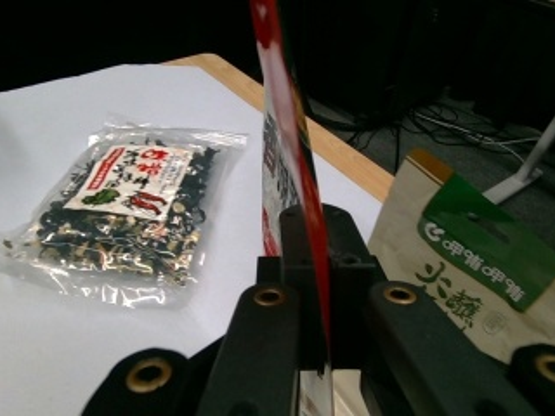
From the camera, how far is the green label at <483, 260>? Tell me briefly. The distance from the camera to the green label at <483, 260> is 207 millimeters.
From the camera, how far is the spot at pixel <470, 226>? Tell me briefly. The distance from the camera to the spot at pixel <470, 226> is 206 millimeters.
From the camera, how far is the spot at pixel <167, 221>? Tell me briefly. The distance from the camera to the spot at pixel <167, 221> is 369 millimeters.
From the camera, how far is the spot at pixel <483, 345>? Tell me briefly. The distance from the camera to the spot at pixel <483, 345> is 225 millimeters.
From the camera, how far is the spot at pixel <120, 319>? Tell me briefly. The distance from the camera to the spot at pixel <120, 319> is 317 millimeters.
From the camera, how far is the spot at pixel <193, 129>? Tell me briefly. The distance from the camera to the spot at pixel <193, 129> is 502 millimeters.
